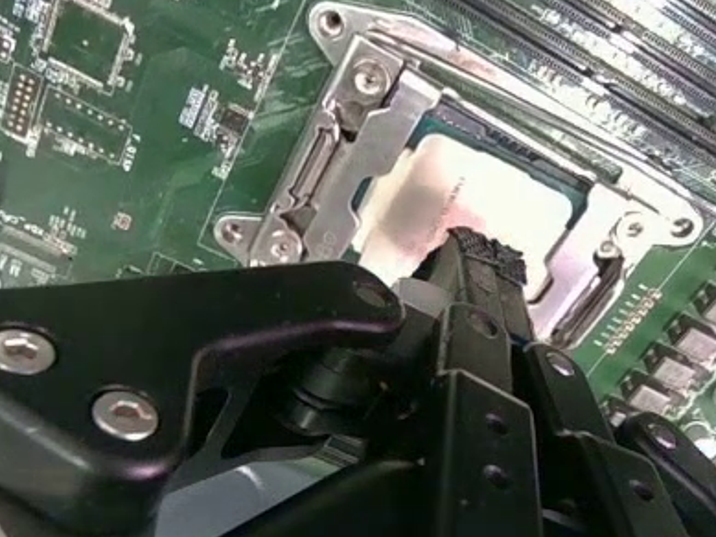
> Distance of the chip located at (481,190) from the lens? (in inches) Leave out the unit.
6.5
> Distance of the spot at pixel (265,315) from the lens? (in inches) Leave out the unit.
3.7
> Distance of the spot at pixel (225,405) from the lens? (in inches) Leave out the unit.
3.8
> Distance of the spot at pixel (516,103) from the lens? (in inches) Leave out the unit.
6.3
